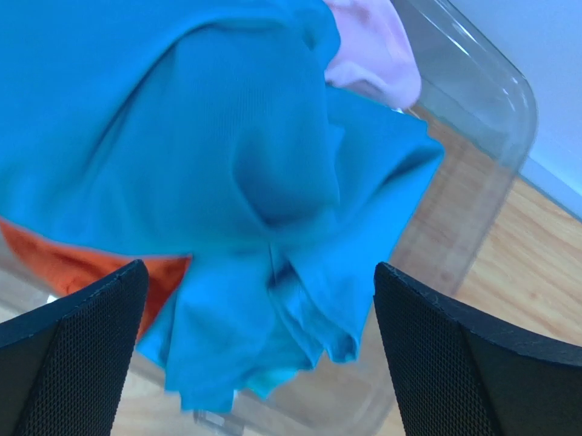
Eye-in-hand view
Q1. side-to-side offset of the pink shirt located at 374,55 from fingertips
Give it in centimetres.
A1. 7.8 centimetres right

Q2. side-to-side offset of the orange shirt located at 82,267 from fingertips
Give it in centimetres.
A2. 9.7 centimetres left

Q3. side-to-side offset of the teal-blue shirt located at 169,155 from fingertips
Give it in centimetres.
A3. 4.5 centimetres left

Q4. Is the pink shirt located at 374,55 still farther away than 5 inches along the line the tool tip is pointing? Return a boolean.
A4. true

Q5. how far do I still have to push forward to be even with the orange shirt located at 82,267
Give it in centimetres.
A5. 3.6 centimetres

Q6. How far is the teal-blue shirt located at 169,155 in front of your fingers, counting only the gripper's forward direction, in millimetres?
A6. 68 millimetres

